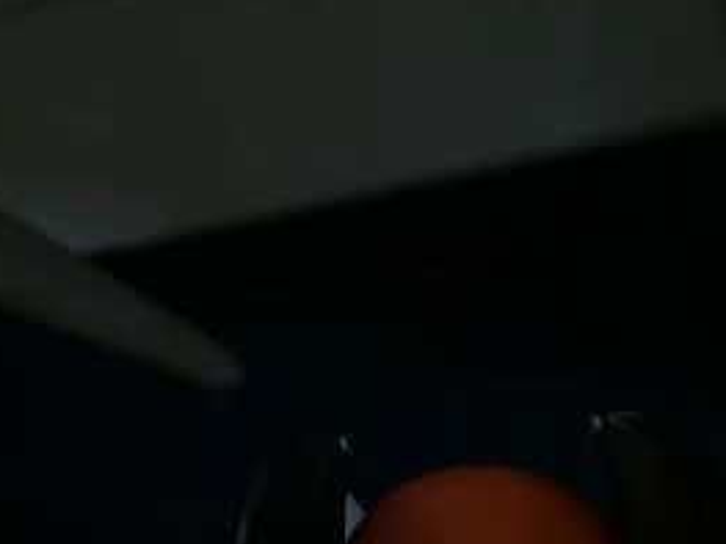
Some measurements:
Question: What's the camera's distance to point <570, 75>?
1) 142 cm
2) 66 cm
Answer: 2)

Question: What's the camera's distance to point <628, 539>?
1) 9 cm
2) 15 cm
Answer: 1)

Question: What's the camera's distance to point <396, 509>?
1) 13 cm
2) 5 cm
3) 7 cm
4) 9 cm
Answer: 4)

Question: What's the camera's distance to point <669, 465>?
1) 4 cm
2) 9 cm
3) 6 cm
4) 14 cm
Answer: 2)

Question: What's the camera's distance to point <592, 84>?
1) 120 cm
2) 66 cm
Answer: 2)

Question: I'm wondering how far point <628, 539> is from point <396, 509>. No need to be exact.
Answer: 2 cm

Question: How far is point <592, 84> to point <669, 465>?
1) 59 cm
2) 27 cm
3) 87 cm
4) 40 cm
Answer: 1)

